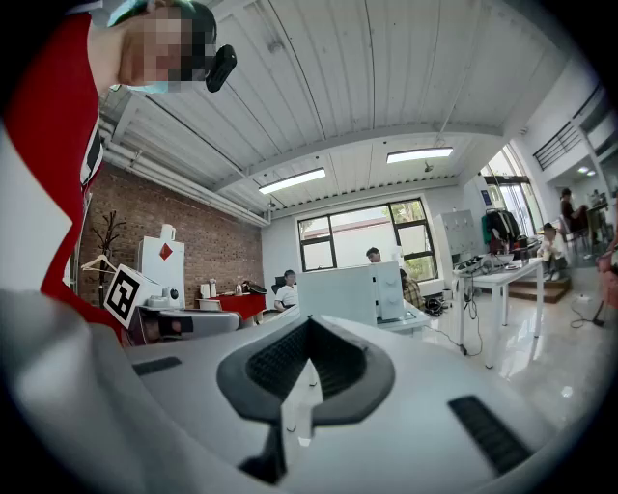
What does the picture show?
A fisheye view of a bright workshop or office, with a dark-edged gripper in front, a person in red and white close by on the left, and people and desks in the background.
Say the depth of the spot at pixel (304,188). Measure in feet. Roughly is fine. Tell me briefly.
Somewhere near 10 feet.
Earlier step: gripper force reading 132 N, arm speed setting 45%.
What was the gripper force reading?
The gripper force reading was 132 N.
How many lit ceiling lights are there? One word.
Two
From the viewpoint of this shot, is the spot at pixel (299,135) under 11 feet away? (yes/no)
yes
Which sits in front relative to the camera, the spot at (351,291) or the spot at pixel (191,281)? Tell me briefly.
It looks like the spot at (351,291) is nearer.
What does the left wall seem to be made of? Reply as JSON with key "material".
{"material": "brick"}
